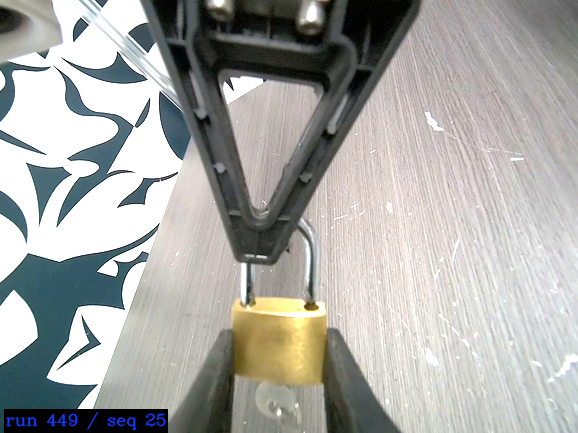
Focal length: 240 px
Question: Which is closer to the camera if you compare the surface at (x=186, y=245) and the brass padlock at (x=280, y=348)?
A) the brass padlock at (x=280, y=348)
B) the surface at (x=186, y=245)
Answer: A) the brass padlock at (x=280, y=348)

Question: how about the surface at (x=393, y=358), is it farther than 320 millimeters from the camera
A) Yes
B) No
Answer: B) No

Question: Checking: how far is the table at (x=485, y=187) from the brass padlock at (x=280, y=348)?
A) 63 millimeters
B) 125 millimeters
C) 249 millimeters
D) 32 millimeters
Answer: C) 249 millimeters

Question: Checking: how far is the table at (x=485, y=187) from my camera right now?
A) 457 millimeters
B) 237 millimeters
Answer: B) 237 millimeters

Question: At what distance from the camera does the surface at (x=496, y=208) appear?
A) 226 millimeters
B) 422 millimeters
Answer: A) 226 millimeters

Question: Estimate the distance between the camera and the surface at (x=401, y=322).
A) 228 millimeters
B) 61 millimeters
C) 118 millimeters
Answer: A) 228 millimeters

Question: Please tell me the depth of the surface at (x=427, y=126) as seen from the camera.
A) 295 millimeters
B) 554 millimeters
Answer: A) 295 millimeters

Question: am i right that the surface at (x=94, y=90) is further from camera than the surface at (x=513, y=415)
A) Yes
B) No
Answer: A) Yes

